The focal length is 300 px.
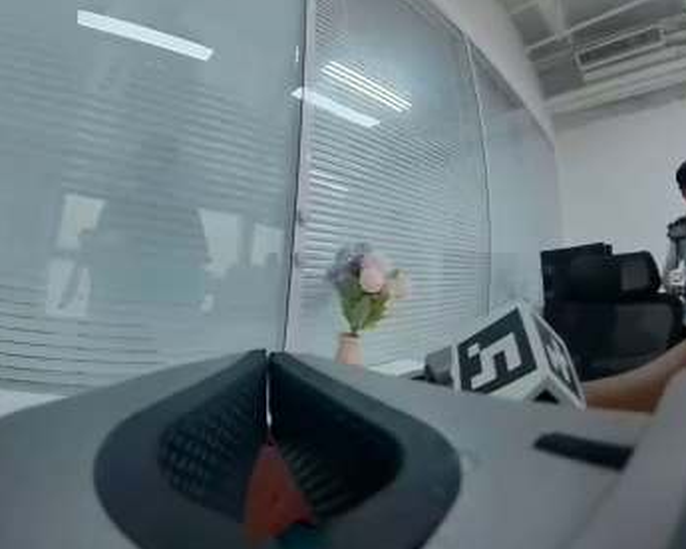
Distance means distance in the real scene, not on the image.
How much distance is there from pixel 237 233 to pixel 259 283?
0.384 ft

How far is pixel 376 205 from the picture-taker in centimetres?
85.1

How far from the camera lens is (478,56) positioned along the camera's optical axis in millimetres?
1462

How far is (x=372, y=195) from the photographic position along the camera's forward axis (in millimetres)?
836

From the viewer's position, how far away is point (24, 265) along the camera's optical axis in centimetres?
32.0

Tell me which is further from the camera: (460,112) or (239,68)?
(460,112)

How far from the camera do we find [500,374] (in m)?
0.183

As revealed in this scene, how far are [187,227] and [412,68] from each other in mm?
1014

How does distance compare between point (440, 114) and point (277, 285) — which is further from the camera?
point (440, 114)

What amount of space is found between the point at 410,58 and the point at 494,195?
802 millimetres

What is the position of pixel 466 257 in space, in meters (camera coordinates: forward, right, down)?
(1.248, 0.506, -0.057)

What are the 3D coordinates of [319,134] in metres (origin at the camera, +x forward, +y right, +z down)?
(0.692, -0.049, -0.346)

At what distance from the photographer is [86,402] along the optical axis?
0.067 m

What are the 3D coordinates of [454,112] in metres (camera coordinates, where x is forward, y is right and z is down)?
(1.191, 0.517, -0.674)

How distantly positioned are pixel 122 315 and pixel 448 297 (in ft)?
3.454

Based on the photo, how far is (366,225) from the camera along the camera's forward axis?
2.713 feet

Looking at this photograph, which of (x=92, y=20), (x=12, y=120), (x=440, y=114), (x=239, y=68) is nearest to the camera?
(x=12, y=120)

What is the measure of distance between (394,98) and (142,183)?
83.7 cm

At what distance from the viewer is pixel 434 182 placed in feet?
3.492

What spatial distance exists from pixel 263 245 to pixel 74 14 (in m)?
0.624

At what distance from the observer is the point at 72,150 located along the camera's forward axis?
0.341 meters

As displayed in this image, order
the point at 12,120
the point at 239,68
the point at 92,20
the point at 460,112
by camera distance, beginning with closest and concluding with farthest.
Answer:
the point at 12,120 < the point at 92,20 < the point at 239,68 < the point at 460,112

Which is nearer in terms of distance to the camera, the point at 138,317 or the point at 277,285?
the point at 138,317
